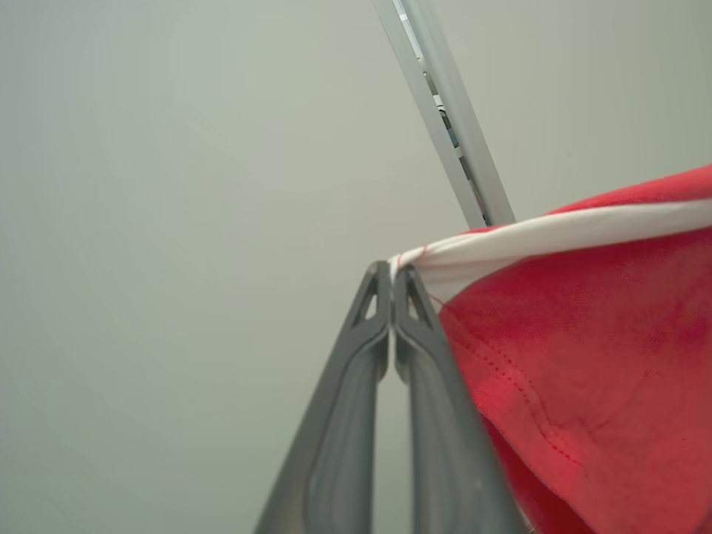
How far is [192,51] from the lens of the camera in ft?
1.506

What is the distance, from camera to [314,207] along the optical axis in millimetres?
512

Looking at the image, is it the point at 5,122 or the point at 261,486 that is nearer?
the point at 5,122

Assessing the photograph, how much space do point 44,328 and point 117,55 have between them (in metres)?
0.355

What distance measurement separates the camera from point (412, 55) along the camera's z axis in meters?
0.481

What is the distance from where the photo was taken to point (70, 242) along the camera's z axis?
46.6 centimetres

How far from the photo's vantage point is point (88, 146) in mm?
455

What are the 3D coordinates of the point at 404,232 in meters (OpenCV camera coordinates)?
(0.073, -0.051, 0.536)

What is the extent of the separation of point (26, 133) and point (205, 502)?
1.777 feet

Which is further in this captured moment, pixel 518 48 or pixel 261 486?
pixel 261 486

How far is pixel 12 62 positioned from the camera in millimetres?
428

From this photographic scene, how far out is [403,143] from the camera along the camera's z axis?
20.43 inches

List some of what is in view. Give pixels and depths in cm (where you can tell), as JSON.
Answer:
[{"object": "pale wall", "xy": [127, 186], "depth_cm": 46.9}, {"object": "slanting metal strip", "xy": [452, 108], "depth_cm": 48.5}, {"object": "red garment", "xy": [631, 356]}]

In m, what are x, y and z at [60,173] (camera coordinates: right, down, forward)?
(-0.364, -0.116, 0.453)

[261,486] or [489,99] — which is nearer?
[489,99]

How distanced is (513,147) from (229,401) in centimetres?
52.9

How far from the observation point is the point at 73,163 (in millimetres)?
454

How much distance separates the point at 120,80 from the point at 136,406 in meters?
0.422
